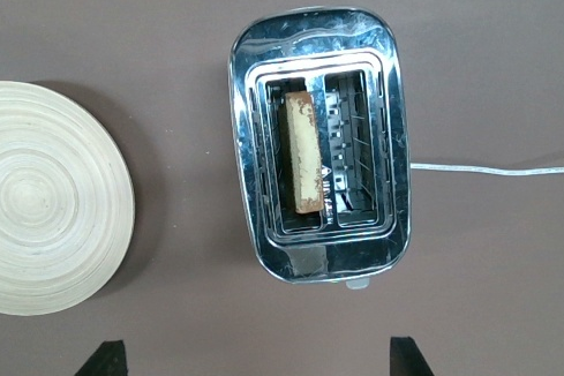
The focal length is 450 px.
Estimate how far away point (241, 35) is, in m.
0.39
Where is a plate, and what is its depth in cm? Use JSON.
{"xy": [25, 198], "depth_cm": 58.6}
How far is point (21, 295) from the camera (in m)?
0.59
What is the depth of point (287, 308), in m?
0.62
